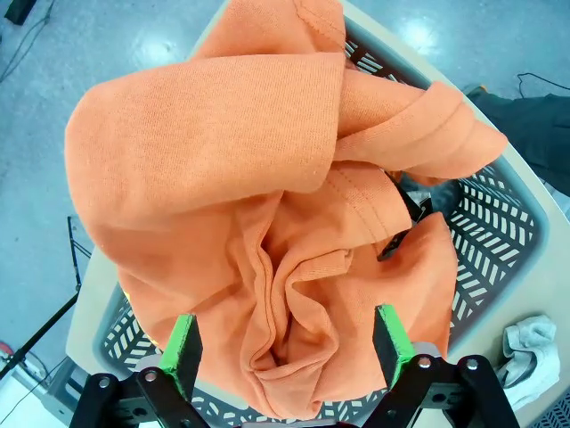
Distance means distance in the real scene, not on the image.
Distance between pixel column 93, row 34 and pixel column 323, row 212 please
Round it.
approximately 142 cm

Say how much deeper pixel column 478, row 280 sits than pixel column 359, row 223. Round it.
approximately 7 cm

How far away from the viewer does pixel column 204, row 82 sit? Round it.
approximately 11 cm

